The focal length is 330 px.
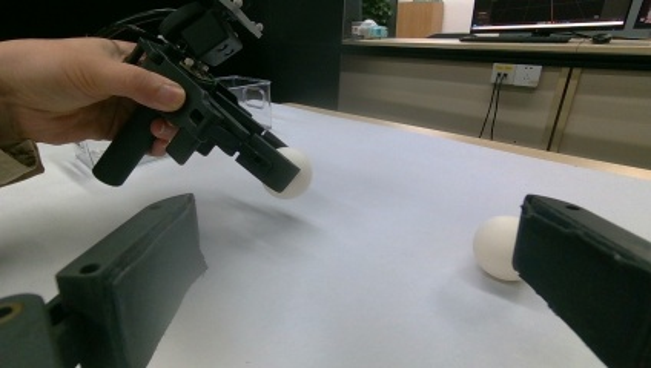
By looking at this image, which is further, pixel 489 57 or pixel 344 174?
pixel 489 57

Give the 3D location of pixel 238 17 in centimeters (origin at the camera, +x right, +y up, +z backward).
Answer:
(-6.0, 11.5, -23.1)

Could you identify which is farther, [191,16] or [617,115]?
[617,115]

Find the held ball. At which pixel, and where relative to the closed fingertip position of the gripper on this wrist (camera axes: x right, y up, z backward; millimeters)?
(303, 181), offset (-25, 8, -133)

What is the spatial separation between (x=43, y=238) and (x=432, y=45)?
1.568 meters

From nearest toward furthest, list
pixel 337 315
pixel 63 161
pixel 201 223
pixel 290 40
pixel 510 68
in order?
pixel 337 315 → pixel 201 223 → pixel 63 161 → pixel 290 40 → pixel 510 68

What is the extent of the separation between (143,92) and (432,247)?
0.216m

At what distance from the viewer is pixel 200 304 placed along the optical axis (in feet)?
0.645

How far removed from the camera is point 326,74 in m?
1.297

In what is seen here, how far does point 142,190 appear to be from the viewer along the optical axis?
33.7cm

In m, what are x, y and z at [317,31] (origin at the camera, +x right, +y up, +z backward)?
(-0.029, 0.550, -1.203)

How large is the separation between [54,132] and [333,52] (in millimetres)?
1180

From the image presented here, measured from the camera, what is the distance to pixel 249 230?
0.878 feet

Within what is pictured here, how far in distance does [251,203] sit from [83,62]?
0.163 m

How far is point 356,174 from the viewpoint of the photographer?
36.4 centimetres

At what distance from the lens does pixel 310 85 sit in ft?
4.131

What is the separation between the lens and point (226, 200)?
0.315 m

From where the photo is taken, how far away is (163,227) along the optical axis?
7.2cm
